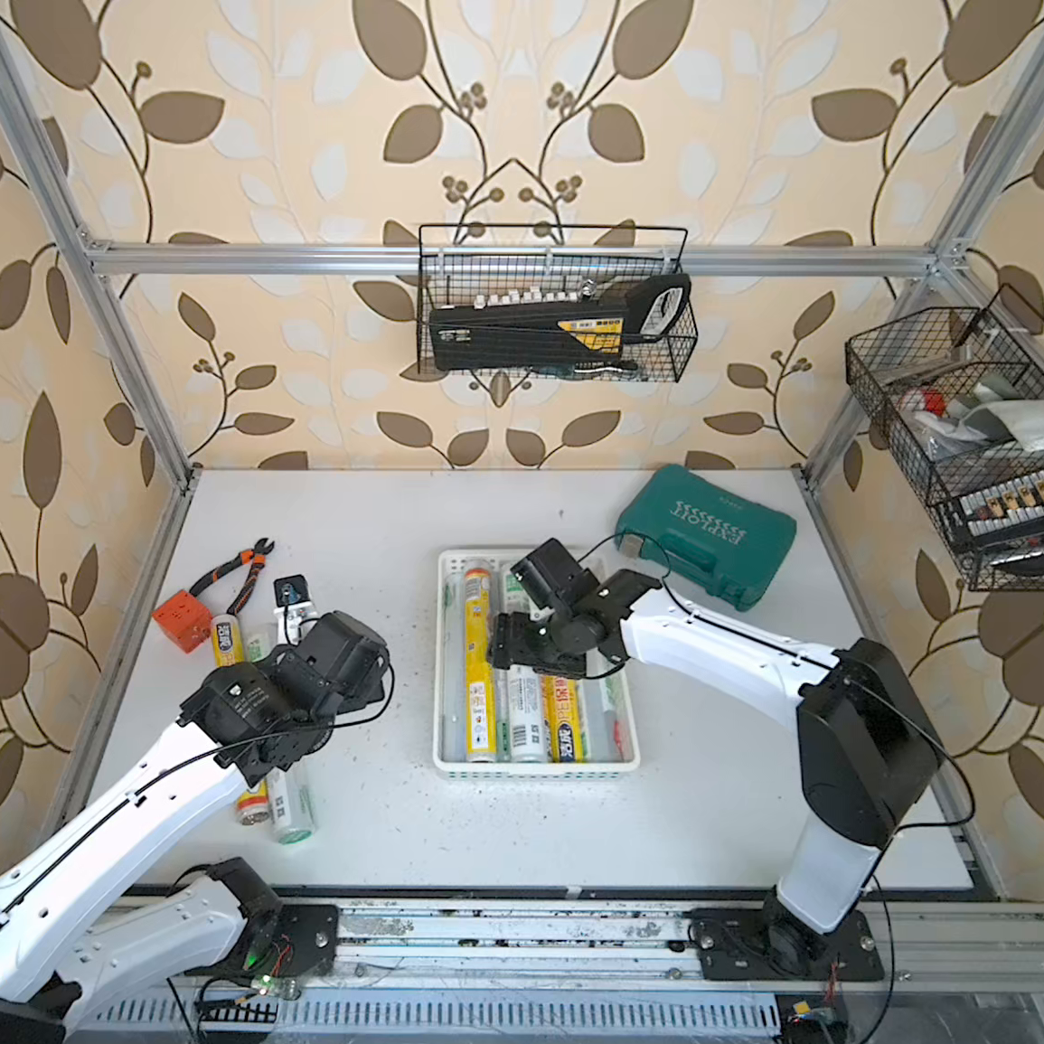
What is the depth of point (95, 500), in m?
0.994
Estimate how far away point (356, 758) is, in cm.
89.6
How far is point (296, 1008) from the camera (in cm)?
71.6
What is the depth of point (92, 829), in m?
0.437
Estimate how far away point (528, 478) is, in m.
1.251
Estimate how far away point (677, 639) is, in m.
0.583
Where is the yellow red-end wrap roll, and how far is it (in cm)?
(253, 806), 82.5 cm
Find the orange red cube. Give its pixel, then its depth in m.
(182, 618), 0.969 m
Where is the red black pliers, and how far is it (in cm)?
(256, 557), 109.1 cm
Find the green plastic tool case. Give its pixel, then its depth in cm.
(680, 516), 109.6 cm
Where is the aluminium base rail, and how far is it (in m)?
(396, 937), 0.766 m
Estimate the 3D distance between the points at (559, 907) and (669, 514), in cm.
61.4
